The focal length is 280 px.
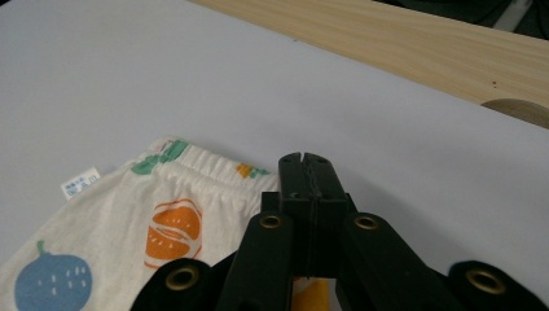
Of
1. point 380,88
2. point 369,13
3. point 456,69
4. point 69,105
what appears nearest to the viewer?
point 380,88

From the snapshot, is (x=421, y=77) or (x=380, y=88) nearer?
(x=380, y=88)

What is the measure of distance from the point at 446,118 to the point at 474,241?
0.067 meters

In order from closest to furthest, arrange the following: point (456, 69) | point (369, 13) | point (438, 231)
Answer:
point (438, 231), point (456, 69), point (369, 13)

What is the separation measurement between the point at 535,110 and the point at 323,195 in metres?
0.176

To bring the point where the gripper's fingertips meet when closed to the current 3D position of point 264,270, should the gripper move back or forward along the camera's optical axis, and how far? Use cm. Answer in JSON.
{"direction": "back", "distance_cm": 5.6}

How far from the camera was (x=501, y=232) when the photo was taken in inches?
4.56

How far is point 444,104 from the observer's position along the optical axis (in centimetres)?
15.7

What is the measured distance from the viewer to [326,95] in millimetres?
177

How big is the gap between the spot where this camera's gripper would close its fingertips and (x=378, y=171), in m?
0.053

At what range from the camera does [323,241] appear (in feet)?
0.262

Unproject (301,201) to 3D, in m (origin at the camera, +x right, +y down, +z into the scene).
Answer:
(0.008, 0.013, 0.079)

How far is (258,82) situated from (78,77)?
6.66 inches

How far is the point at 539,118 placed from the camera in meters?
0.169

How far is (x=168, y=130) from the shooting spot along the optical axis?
0.611ft

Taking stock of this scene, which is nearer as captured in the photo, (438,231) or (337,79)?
(438,231)

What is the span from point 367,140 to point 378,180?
2.5cm

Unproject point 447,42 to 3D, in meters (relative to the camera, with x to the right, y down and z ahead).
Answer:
(0.134, -0.087, 0.215)

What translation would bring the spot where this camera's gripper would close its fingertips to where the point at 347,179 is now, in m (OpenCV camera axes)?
(0.028, 0.006, 0.030)

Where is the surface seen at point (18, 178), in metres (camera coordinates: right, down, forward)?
(-0.171, 0.015, 0.187)

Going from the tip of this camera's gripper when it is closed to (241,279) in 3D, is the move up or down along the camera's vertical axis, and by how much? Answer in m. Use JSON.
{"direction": "down", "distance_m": 0.017}

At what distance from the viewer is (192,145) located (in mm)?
161

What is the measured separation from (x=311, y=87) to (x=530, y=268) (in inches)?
5.41

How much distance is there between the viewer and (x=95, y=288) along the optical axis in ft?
0.398

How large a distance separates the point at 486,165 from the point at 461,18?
136.8 cm

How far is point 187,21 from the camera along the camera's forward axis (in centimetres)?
26.0
